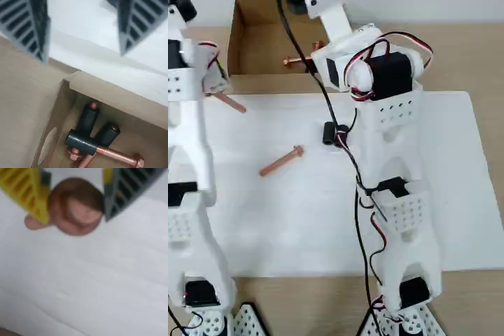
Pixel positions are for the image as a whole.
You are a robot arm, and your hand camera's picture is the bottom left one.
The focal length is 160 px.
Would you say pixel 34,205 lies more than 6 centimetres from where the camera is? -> Yes.
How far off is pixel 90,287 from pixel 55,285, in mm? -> Around 54 millimetres, point to point.
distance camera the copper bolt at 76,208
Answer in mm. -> Depth: 87 millimetres.
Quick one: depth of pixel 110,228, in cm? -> Estimated at 23.5 centimetres.
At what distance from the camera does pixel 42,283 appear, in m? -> Maybe 0.244 metres.
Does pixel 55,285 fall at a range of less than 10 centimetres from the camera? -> No.
